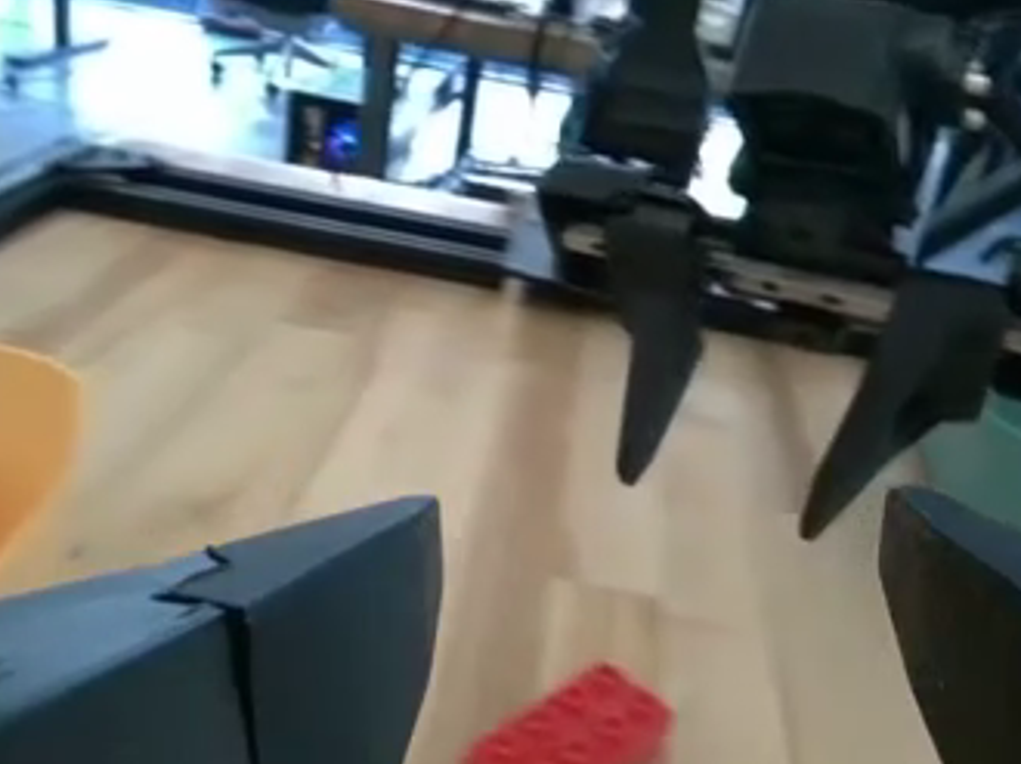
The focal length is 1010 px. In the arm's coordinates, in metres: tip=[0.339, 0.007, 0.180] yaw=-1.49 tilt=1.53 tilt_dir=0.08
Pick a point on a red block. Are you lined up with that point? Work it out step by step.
Red block: pixel (577, 743)
Going straight down, the gripper lands: below the picture
Error right in the picture ≈ 0.021 m
Error up in the picture ≈ 0.144 m
Picture right, in the arm's axes = (cos(yaw), sin(yaw)) = (cos(-1.49), sin(-1.49)) = (0.081, -0.997)
Picture up, in the arm's axes = (-sin(yaw), cos(yaw)) = (0.997, 0.081)
Move = error right × picture right + error up × picture up = 0.021 × (0.081, -0.997) + 0.144 × (0.997, 0.081) = (0.145, -0.009) m
Target = tip + move = (0.339, 0.007) + (0.145, -0.009) = (0.484, -0.002) m
Length of the move = √(0.145² + (-0.009)²) = 0.145 m
Lined up (within 0.02 m)? 0.145 ≥ 0.02, so no
